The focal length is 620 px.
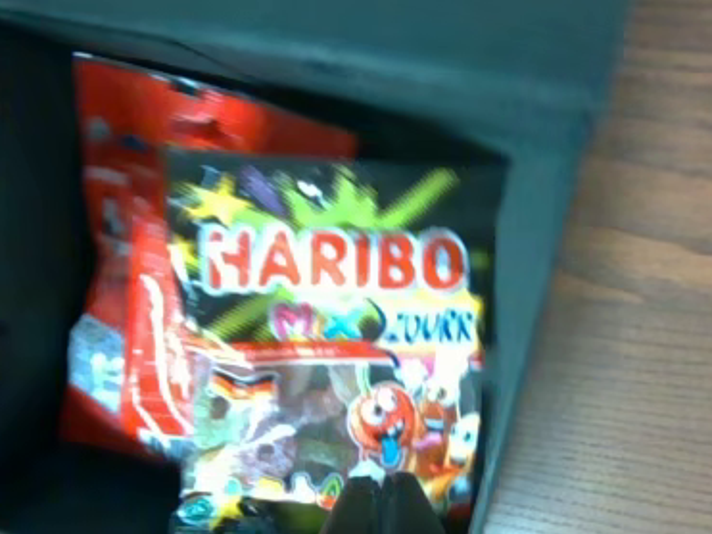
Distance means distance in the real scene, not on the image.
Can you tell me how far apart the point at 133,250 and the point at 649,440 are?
213 mm

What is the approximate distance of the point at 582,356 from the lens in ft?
0.77

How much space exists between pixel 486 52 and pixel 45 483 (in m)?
0.23

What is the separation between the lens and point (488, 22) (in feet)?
0.51

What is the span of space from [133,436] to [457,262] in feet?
0.50

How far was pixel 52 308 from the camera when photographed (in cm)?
25.9

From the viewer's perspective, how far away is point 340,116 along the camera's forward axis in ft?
0.77

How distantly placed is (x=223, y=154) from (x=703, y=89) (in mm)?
166

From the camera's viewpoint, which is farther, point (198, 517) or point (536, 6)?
point (198, 517)

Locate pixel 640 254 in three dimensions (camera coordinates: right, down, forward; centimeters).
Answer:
(10.4, -0.4, 22.4)

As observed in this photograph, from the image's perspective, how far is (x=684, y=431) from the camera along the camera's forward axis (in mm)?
225

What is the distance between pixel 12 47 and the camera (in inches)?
8.86

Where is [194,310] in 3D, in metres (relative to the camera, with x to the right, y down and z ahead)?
(-0.056, 0.015, 0.219)

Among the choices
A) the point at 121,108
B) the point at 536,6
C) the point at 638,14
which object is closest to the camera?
the point at 536,6

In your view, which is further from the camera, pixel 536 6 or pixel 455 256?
pixel 455 256

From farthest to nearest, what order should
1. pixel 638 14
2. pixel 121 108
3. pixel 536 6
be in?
pixel 121 108 → pixel 638 14 → pixel 536 6

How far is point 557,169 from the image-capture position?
0.22 meters

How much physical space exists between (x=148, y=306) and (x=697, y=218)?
0.677 feet

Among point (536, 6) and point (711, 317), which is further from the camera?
point (711, 317)

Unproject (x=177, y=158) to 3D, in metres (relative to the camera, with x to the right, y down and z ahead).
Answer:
(-0.061, -0.037, 0.216)

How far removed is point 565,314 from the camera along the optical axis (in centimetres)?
23.4

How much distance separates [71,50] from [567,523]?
26.7 cm

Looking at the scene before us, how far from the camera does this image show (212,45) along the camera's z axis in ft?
0.60
